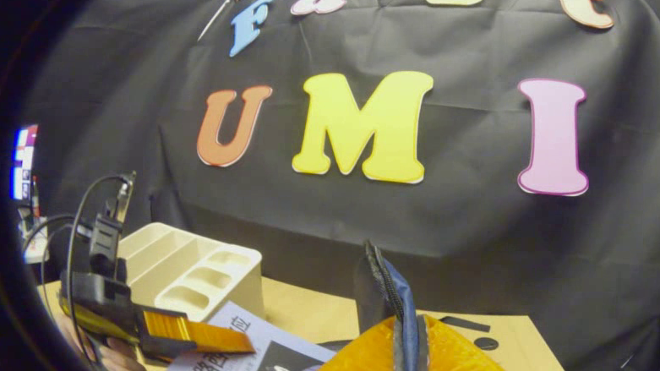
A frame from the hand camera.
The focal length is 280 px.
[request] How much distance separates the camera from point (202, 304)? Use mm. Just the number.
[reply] 371
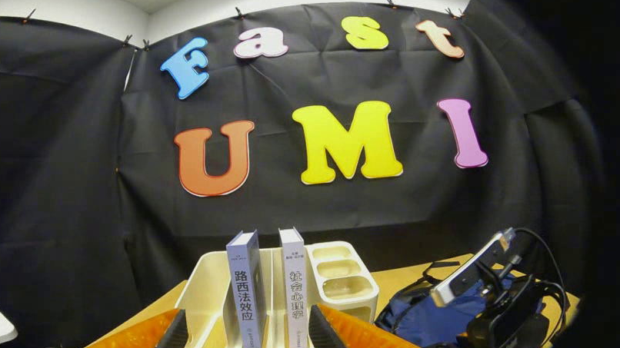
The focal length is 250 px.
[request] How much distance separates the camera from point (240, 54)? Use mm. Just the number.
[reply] 901
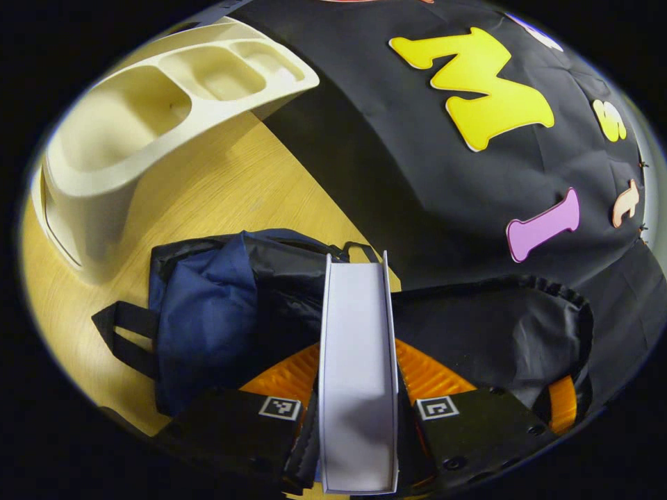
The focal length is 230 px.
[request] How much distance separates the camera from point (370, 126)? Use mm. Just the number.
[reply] 369
